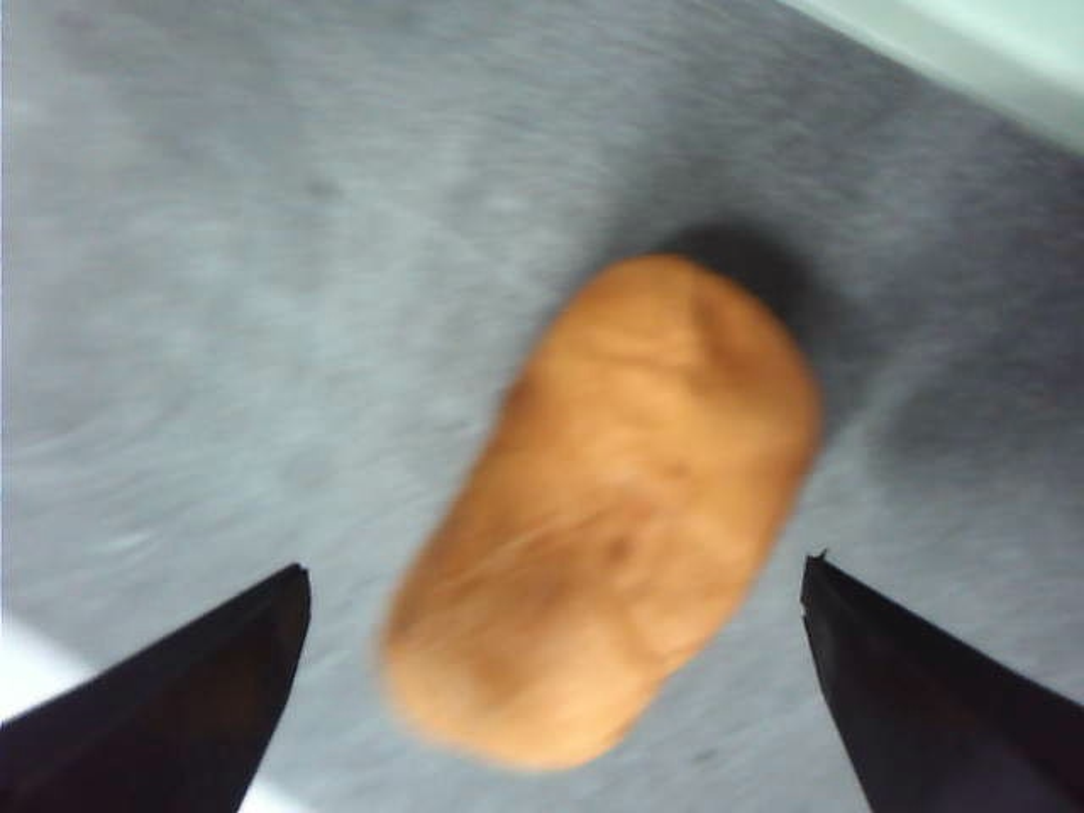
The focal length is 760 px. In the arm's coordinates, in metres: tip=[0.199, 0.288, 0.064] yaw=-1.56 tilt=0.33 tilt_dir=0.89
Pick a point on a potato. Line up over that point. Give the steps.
Potato: at (602, 508)
Where the gripper would land: (561, 587)
Error right in the picture ≈ 0.006 m
Error up in the picture ≈ 0.015 m
Picture right, in the arm's axes = (cos(yaw), sin(yaw)) = (cos(-1.56), sin(-1.56)) = (0.011, -1.000)
Picture up, in the arm's axes = (-sin(yaw), cos(yaw)) = (1.000, 0.011)
Move = error right × picture right + error up × picture up = 0.006 × (0.011, -1.000) + 0.015 × (1.000, 0.011) = (0.015, -0.006) m
New position = tip + move = (0.199, 0.288) + (0.015, -0.006) = (0.214, 0.282) m
Length of the move = √(0.015² + (-0.006)²) = 0.016 m
Already lined up (within 0.02 m)? 0.016 < 0.02, so yes
